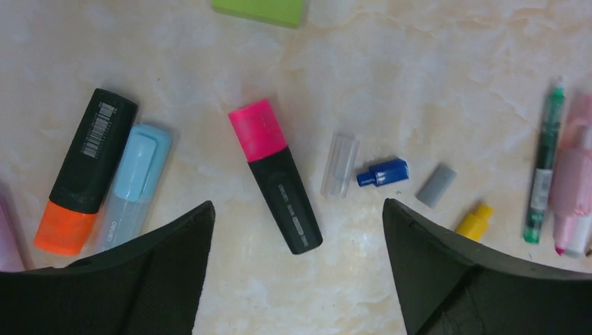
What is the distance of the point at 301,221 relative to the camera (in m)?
0.200

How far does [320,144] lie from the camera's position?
203 millimetres

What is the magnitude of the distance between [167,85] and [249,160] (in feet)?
0.224

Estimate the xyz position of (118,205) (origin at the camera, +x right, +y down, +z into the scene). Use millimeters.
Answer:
(-111, 23, 182)

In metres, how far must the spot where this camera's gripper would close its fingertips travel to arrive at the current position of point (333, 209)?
0.070

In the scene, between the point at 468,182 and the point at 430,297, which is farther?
the point at 468,182

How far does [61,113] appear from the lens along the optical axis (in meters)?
0.182

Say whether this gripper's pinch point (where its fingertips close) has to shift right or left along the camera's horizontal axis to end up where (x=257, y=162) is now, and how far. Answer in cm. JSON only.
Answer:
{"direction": "left", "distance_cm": 2.6}

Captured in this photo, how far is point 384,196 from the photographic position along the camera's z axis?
0.216m

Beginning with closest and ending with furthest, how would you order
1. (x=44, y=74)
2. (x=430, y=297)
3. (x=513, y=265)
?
(x=513, y=265), (x=430, y=297), (x=44, y=74)

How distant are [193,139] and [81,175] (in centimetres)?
6.7

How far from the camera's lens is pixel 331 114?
7.85 inches

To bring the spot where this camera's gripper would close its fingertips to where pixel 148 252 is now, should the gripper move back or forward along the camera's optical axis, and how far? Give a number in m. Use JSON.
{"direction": "back", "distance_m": 0.064}

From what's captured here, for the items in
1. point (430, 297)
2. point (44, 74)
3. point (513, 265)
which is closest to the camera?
point (513, 265)

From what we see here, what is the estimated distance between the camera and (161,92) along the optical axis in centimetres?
18.5

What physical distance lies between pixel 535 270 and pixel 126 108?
19.9 centimetres

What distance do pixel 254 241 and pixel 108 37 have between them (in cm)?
15.7

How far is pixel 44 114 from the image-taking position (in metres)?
0.181

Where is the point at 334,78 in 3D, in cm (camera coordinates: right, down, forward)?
(2.2, -5.7, 19.4)

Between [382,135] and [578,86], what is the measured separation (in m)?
0.146

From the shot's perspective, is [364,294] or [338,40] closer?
[338,40]

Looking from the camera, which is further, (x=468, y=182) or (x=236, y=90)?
(x=468, y=182)

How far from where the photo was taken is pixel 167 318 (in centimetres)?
9.4

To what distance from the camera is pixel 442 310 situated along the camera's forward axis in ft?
0.283

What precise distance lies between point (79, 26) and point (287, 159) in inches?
5.67

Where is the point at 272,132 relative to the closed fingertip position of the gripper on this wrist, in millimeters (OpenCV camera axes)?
(-17, -41, 33)

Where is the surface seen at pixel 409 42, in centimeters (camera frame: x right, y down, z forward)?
(7.0, -8.1, 19.4)
